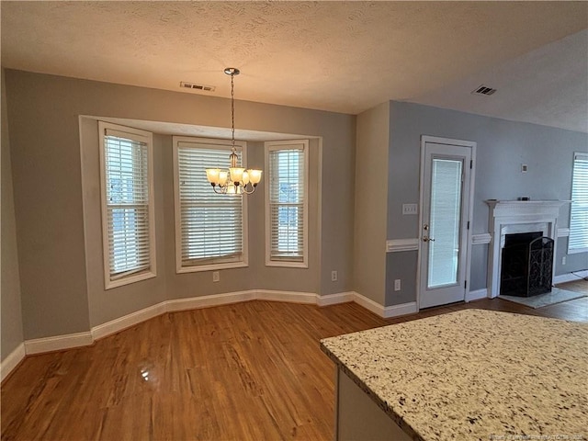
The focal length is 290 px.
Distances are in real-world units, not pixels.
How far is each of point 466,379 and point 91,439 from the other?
7.03ft

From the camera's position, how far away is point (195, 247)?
12.5 ft

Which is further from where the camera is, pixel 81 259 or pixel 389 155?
pixel 389 155

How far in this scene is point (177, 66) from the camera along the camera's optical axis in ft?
8.15

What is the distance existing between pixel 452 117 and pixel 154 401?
434 centimetres

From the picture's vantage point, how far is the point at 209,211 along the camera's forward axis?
384cm

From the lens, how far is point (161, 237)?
11.8 ft

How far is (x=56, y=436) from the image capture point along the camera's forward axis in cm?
177

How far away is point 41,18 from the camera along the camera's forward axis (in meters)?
1.81

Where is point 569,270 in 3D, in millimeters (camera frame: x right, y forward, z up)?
(4835, 5078, -880)

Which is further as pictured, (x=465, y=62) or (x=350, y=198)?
(x=350, y=198)

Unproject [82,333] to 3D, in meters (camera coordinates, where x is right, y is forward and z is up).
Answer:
(-2.07, 2.83, -1.10)

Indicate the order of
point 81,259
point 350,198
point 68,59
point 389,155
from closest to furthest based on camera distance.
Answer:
point 68,59 → point 81,259 → point 389,155 → point 350,198

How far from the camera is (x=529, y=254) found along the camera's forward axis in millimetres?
4297

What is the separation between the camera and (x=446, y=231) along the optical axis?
12.4 ft

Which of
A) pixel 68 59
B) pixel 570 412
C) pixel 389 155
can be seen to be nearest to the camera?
pixel 570 412

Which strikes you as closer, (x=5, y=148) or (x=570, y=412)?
(x=570, y=412)

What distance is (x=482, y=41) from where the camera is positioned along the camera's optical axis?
81.4 inches

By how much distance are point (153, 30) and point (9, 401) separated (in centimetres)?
280

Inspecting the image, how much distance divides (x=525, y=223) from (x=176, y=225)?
16.6ft

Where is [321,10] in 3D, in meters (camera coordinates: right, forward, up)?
(0.16, 1.72, 1.25)

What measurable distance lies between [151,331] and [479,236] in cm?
435

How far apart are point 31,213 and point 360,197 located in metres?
3.52
